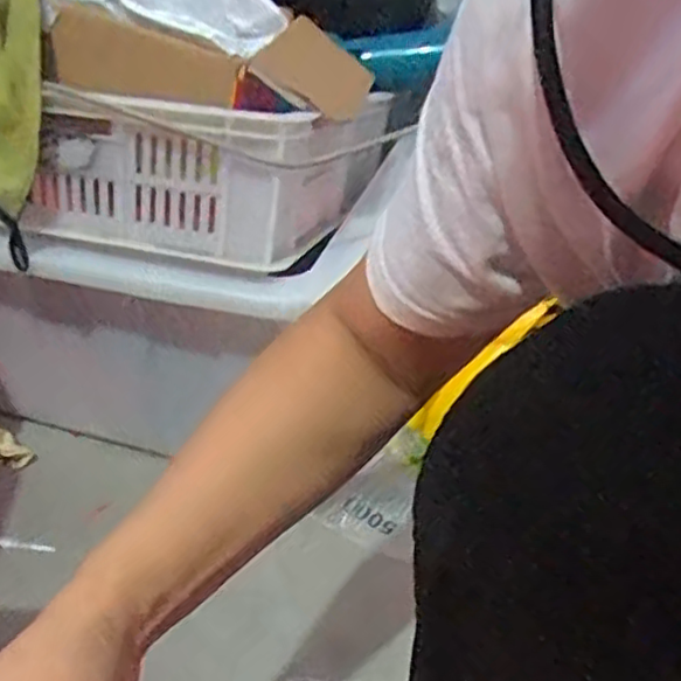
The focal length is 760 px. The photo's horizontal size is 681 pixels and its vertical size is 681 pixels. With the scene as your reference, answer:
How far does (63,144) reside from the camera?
0.627m

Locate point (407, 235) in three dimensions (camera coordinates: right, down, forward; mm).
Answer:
(27, -43, 337)

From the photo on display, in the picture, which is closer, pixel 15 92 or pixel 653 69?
pixel 653 69

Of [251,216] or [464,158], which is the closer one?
[464,158]

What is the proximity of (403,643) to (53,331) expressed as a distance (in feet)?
1.535

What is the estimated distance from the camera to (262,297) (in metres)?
0.633

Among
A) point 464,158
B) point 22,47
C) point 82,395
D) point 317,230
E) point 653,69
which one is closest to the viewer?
point 653,69

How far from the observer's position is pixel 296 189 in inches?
25.44

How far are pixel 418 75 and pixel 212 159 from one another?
39.3 cm

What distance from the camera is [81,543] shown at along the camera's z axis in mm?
741

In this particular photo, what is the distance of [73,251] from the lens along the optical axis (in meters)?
0.654

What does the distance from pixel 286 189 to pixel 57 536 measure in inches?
16.68

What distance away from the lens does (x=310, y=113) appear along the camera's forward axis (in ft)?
2.043

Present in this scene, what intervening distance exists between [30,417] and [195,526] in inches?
23.50

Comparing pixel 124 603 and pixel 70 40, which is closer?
pixel 124 603

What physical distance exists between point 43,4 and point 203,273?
235 mm

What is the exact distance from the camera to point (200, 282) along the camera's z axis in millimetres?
628

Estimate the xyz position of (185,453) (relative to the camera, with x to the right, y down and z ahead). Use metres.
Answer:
(-0.075, 0.055, 0.359)

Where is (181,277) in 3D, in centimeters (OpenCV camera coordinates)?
(-13.2, -5.2, 63.2)

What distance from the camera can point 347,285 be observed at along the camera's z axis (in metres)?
0.416

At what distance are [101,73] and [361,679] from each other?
54.3cm

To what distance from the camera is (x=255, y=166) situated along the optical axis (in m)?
0.604

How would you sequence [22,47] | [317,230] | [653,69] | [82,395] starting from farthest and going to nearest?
[82,395]
[317,230]
[22,47]
[653,69]
